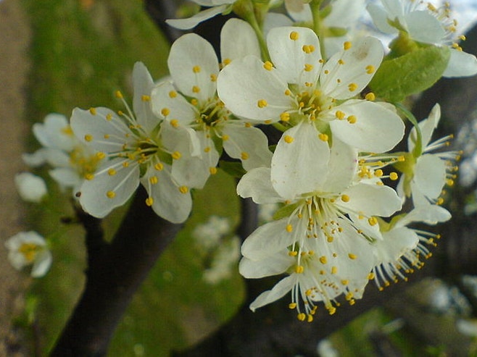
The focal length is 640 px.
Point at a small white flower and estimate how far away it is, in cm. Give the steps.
Location: (310, 103)
Opposite edges: (227, 65), (397, 142)
Size in pixels = sqrt((397 - 227)^2 + (142 - 65)^2) = 187 px
Actual size: about 2.5 cm
Depth = focal length * actual size / size in pixels = 640 * 2.5 / 187 = 8.6 cm
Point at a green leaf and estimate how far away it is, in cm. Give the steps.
Location: (409, 73)
Opposite edges: (372, 91), (449, 53)
Size in pixels = sqrt((449 - 372)^2 + (91 - 53)^2) = 86 px
Actual size: about 1.2 cm
Depth = focal length * actual size / size in pixels = 640 * 1.2 / 86 = 8.9 cm
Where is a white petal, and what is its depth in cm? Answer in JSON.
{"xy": [368, 126], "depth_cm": 8.5}
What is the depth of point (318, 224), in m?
0.093
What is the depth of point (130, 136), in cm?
10.0
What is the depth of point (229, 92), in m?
0.084
